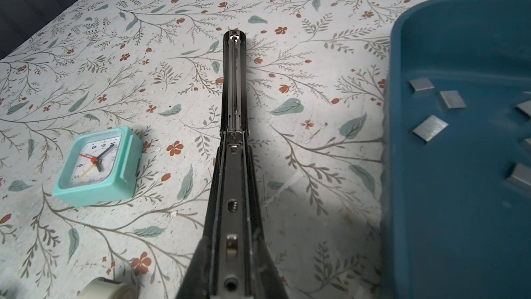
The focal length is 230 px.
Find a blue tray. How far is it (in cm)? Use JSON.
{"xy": [475, 237], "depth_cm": 13.9}
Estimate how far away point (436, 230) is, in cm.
14.5
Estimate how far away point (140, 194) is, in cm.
20.9
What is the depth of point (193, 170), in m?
0.21
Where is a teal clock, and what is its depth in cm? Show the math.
Position in the image: (98, 176)
Edge pixels: (91, 133), (102, 202)
Size in pixels = sqrt((102 - 91)^2 + (202 - 133)^2) = 70 px
Real size: about 6.6 cm
Depth = focal length * real size / size in pixels = 230 * 6.6 / 70 = 21.7 cm
